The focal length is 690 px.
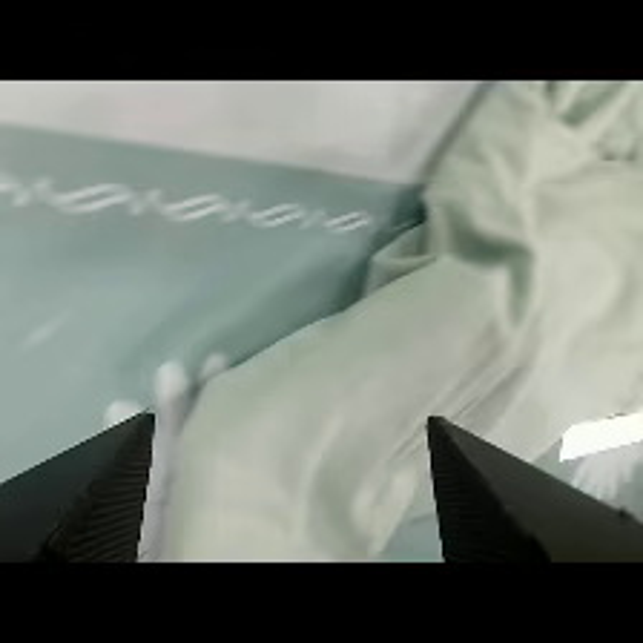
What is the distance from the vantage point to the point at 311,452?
0.958 ft

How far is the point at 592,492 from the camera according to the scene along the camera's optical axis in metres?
0.46

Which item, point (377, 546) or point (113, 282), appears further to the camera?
point (377, 546)

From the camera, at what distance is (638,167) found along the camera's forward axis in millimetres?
400

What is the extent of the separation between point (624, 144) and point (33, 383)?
337 mm

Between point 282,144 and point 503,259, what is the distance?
146 mm

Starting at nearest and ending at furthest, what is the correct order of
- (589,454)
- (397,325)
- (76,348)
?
(76,348)
(397,325)
(589,454)

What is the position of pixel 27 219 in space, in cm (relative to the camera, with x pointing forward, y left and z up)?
(20.3, 8.0, 3.3)

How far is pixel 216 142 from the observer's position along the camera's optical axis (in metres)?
0.23

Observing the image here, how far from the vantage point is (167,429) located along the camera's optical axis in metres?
0.25

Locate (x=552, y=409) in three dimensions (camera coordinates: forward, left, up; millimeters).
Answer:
(402, -148, -45)

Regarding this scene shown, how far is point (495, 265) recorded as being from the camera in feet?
1.12

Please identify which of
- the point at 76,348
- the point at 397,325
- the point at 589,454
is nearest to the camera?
the point at 76,348

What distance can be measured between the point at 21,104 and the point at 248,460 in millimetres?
151

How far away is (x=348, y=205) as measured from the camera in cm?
27.7

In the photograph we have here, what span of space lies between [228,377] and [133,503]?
149 mm

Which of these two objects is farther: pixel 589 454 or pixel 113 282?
pixel 589 454

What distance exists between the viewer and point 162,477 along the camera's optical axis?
250mm

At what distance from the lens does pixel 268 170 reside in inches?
9.87

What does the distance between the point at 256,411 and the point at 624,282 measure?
0.885 ft

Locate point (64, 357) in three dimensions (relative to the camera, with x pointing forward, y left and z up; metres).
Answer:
(0.219, 0.075, -0.008)

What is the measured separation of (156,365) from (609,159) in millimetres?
284

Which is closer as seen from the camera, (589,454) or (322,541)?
(322,541)
